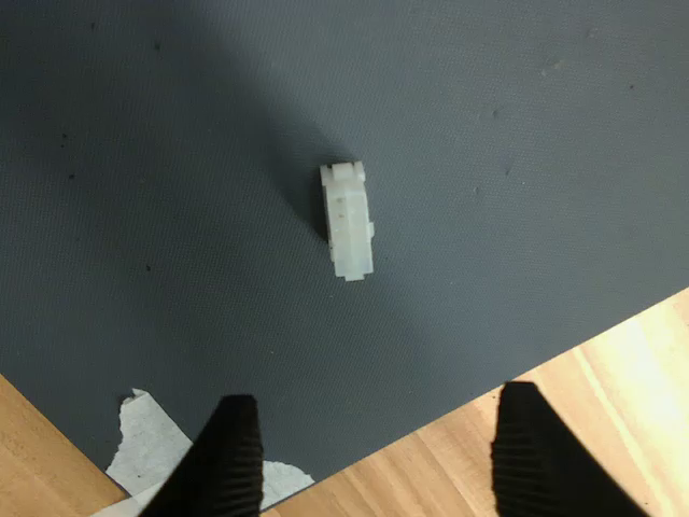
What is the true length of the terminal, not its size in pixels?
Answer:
Approximately 0.030 m.
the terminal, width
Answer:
Approximately 0.012 m.
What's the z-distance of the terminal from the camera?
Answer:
Approximately 0.166 m.
